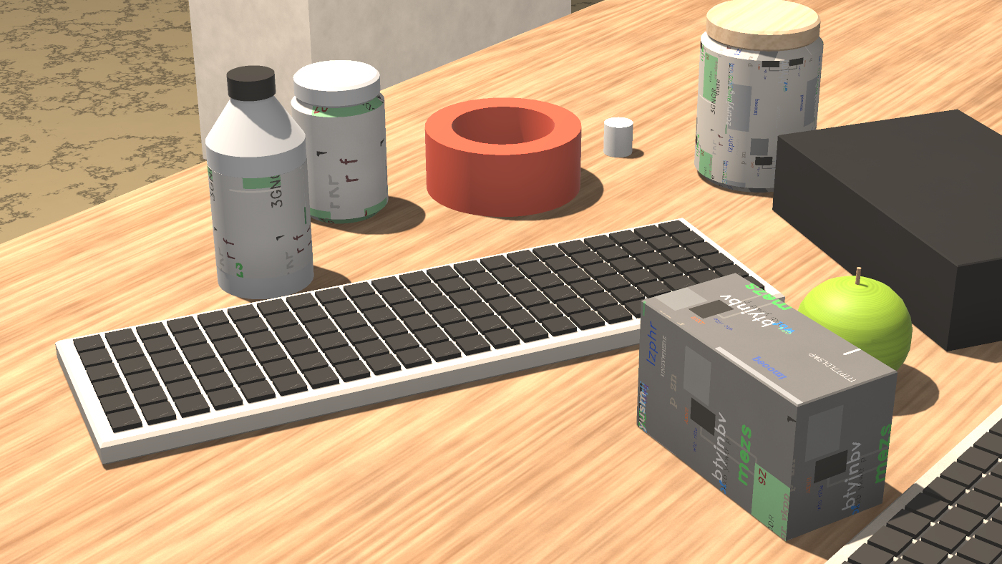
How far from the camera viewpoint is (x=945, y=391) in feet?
3.21

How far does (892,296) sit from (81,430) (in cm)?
46.8

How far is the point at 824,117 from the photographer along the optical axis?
1373mm

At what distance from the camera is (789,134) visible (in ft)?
3.88

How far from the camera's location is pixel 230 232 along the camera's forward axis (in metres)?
1.07

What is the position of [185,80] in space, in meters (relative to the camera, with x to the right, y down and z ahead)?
(-0.799, -0.510, 4.242)

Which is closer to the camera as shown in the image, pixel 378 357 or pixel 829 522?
pixel 829 522

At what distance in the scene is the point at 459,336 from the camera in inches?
39.62

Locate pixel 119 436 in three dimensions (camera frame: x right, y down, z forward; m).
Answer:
(-0.208, 0.084, 0.911)

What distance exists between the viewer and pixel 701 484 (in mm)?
892

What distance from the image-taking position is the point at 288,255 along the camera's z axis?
1.08 metres

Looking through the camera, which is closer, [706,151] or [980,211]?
[980,211]

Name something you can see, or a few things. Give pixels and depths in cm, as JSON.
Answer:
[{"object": "cap", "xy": [618, 137], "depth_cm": 129.1}, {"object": "jar", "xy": [343, 139], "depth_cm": 115.7}]

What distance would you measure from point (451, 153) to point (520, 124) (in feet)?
0.31

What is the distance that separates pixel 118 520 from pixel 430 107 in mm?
613

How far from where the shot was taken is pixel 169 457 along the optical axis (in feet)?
3.01

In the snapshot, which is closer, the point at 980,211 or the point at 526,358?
the point at 526,358

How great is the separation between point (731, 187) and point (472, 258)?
0.725 feet
